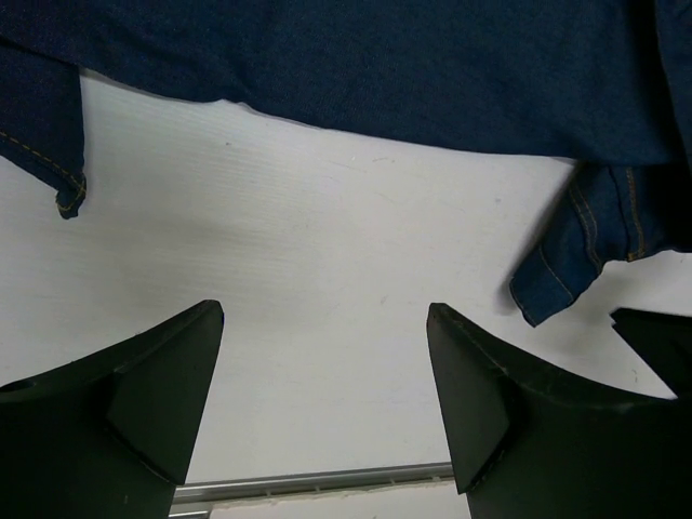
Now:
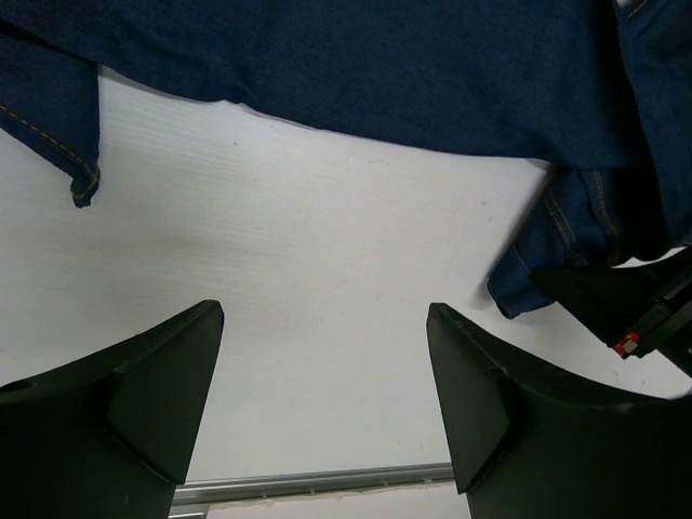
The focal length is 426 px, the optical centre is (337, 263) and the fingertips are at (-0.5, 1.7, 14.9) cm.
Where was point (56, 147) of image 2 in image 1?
[39, 159]
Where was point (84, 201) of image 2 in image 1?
[71, 212]
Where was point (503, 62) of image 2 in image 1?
[527, 51]
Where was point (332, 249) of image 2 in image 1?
[335, 250]
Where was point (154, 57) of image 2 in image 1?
[144, 58]
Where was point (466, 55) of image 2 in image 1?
[487, 45]
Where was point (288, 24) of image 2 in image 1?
[289, 16]
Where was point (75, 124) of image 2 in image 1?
[57, 133]
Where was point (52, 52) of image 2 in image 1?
[30, 57]
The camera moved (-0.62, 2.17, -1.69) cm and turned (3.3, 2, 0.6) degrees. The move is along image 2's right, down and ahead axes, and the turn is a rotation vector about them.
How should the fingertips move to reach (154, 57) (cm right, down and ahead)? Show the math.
Match in image 1: (144, 58)
Lens distortion: small
Without the rotation = (144, 58) rotated by (-3.3, -2, -0.6) degrees = (129, 86)
Shift in y = 86 - 57 = 29 px
Pixels from centre = 86 - 263 = -177 px
Depth = (focal length · move down - pixels from centre · move ahead) / shift = (426 · 2.17 - (-177) · (-1.69)) / 29 = (924.42 - 299.13) / 29 = 625.29 / 29 = 21.6 cm
Right of the camera ≈ -9.4 cm
Down from the camera ≈ -10.6 cm
Offset = (right, down, depth) - fingertips = (-9.4, -10.6, 21.6) - (-0.5, 1.7, 14.9) = (-8.9, -12.3, 6.7) cm
Between the fingers? no
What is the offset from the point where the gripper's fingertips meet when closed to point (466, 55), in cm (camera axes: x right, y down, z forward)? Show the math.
Match in image 1: (487, 45)
Lens distortion: small
Without the rotation = (487, 45) rotated by (-3.3, -2, -0.6) degrees = (465, 76)
Shift in y = 76 - 55 = 21 px
Pixels from centre = 76 - 263 = -187 px
Depth = (focal length · move down - pixels from centre · move ahead) / shift = (426 · 2.17 - (-187) · (-1.69)) / 21 = (924.42 - 316.03) / 21 = 608.39 / 21 = 29.0 cm
Right of the camera ≈ 8.9 cm
Down from the camera ≈ -14.3 cm
Offset = (right, down, depth) - fingertips = (8.9, -14.3, 29.0) - (-0.5, 1.7, 14.9) = (9.4, -16.0, 14.1) cm
Between the fingers? no
